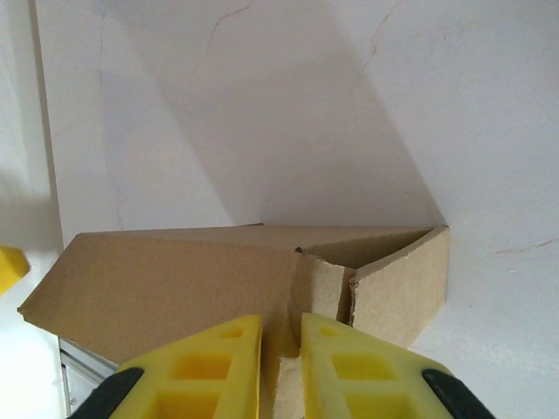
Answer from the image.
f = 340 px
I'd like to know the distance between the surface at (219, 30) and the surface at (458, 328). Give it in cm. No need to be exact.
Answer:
Somewhere around 31 cm.
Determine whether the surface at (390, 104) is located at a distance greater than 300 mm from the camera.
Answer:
no
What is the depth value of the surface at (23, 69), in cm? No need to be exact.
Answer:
Looks like 58 cm.
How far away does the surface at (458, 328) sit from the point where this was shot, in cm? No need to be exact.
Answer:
Roughly 22 cm.
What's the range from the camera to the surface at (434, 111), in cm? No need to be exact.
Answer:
The camera is 21 cm from the surface at (434, 111).
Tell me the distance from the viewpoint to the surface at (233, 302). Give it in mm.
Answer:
102 mm.
